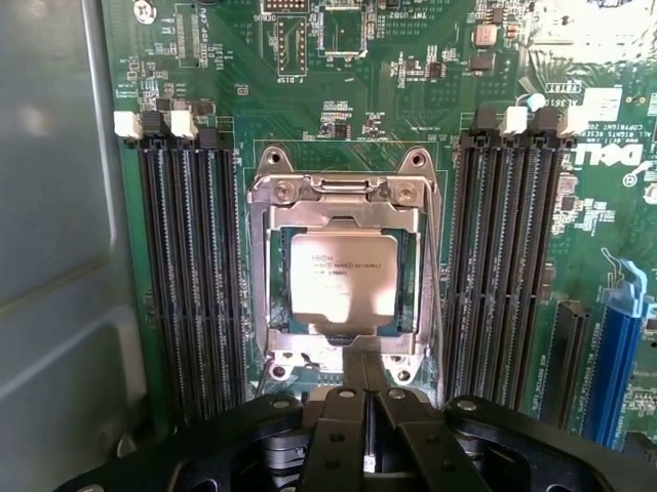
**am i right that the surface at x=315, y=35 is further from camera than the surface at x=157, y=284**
No

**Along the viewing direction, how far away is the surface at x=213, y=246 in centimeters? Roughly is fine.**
Roughly 17cm

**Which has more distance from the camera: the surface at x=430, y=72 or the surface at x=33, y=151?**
The surface at x=430, y=72

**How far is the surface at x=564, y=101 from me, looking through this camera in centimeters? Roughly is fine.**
Roughly 15cm

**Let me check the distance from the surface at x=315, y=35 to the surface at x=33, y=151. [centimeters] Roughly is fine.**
Roughly 10cm

